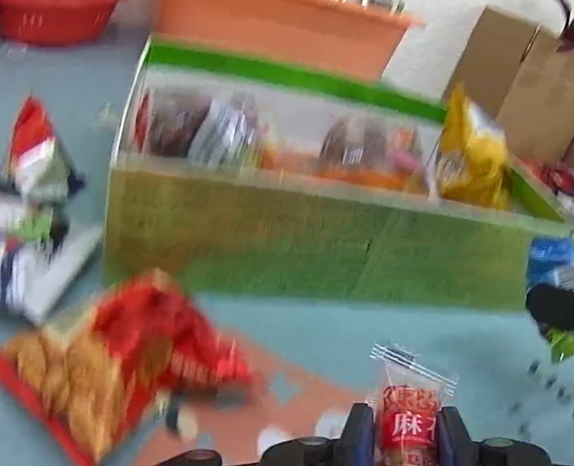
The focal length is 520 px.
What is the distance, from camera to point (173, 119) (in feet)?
0.94

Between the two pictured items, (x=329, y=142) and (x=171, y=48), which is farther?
(x=171, y=48)

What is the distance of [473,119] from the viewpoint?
32.1cm

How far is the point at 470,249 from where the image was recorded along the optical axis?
0.27m

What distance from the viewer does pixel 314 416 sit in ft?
0.69

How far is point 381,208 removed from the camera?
242mm

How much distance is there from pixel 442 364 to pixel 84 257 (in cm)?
19.1

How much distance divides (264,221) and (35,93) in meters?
0.31

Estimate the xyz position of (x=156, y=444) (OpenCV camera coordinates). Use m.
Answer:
(-0.053, 0.077, 0.181)

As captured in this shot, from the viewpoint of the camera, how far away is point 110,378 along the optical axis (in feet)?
0.50

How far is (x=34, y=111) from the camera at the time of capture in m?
0.27

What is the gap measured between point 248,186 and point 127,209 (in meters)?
0.05

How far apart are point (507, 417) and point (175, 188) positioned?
196 mm

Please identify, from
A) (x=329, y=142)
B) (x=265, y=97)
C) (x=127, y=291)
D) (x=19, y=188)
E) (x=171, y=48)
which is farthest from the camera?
(x=265, y=97)

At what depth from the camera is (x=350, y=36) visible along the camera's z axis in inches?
21.49

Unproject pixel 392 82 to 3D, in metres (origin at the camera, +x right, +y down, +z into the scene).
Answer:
(0.185, -0.281, 0.914)

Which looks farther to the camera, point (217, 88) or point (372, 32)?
point (372, 32)

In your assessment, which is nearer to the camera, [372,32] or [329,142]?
[329,142]

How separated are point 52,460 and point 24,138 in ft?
0.61

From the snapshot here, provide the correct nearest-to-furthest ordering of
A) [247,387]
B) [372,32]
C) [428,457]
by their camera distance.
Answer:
[428,457] < [247,387] < [372,32]

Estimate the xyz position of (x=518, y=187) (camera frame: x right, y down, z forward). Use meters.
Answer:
(0.168, -0.036, 0.352)

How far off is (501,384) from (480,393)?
19mm

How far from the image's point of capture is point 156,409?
19.2cm
